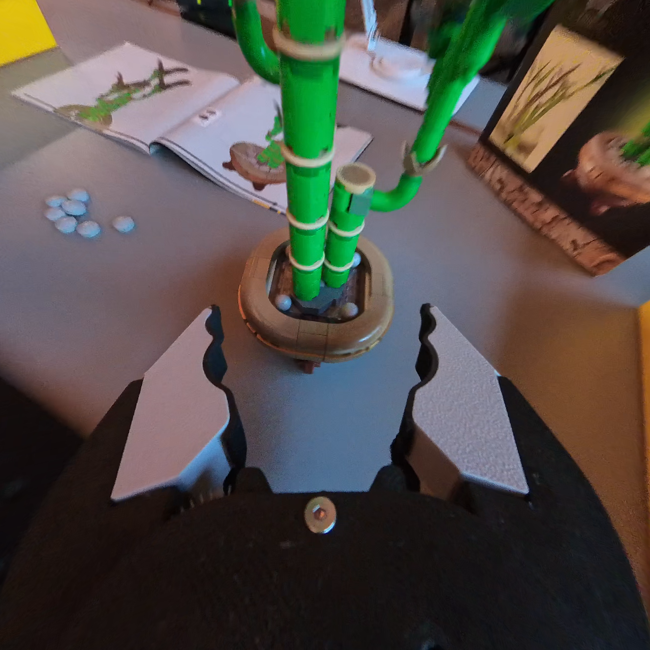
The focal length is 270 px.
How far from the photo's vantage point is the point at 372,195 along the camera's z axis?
109 millimetres

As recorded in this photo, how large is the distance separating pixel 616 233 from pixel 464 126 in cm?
24.2

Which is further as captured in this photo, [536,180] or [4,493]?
[536,180]

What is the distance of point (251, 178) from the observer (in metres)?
0.281

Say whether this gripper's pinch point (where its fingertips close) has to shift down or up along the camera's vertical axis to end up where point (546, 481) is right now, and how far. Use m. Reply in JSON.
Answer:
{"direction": "down", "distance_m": 0.047}

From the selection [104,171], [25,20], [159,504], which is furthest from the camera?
[25,20]

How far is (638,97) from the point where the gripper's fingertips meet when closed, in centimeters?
27.8

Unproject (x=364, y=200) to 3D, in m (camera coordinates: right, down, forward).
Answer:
(0.016, -0.050, 0.109)

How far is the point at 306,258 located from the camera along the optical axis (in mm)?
127

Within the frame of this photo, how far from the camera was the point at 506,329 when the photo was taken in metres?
0.226

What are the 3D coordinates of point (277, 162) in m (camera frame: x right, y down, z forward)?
(-0.052, -0.177, 0.297)

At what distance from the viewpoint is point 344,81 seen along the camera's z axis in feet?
1.324

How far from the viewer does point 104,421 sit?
0.236 ft

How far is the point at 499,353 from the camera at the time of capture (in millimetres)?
216

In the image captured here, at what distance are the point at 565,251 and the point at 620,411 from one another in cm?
15.9

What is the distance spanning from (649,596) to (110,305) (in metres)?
0.386

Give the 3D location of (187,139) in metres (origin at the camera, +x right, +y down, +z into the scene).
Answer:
(-0.138, -0.186, 0.274)

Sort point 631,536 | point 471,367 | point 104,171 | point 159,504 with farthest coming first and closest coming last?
point 104,171 → point 631,536 → point 471,367 → point 159,504

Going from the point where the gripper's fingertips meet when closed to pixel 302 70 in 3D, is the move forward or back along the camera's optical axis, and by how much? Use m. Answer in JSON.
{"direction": "back", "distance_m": 0.087}

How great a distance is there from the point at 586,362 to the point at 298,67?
0.920ft

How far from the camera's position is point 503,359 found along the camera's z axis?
0.702 ft

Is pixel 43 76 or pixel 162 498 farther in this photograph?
pixel 43 76

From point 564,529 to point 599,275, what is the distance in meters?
0.308

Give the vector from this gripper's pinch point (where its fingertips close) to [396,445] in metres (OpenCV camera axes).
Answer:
(0.048, 0.091, 0.024)

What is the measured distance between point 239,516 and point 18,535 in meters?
0.161

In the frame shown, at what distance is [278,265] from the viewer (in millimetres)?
176
